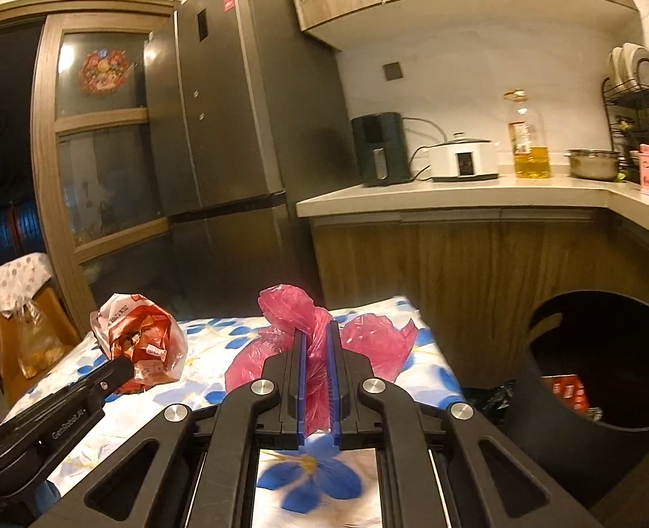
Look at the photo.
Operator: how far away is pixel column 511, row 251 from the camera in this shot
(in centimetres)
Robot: 66.6
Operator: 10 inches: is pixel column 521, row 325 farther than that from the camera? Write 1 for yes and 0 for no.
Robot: 1
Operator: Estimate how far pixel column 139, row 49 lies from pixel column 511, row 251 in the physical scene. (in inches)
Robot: 76.7
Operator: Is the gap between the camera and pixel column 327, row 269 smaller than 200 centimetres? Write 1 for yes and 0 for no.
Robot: 1
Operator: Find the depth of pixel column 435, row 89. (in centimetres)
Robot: 105.1
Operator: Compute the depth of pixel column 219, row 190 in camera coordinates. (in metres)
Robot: 0.952
